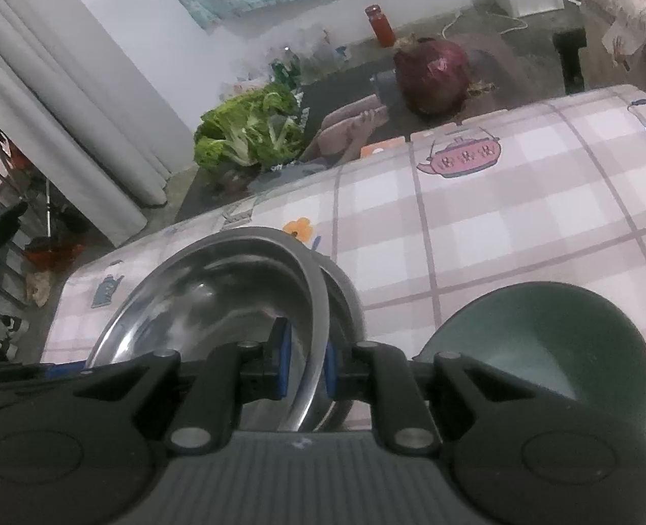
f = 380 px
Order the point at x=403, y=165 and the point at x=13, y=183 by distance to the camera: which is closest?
the point at x=403, y=165

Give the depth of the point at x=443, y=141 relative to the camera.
0.317 metres

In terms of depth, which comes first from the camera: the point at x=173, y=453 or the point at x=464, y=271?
the point at x=173, y=453

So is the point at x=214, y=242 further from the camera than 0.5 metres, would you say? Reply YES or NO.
NO

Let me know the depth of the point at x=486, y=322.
0.159 metres

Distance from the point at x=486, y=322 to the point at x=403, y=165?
0.193 metres

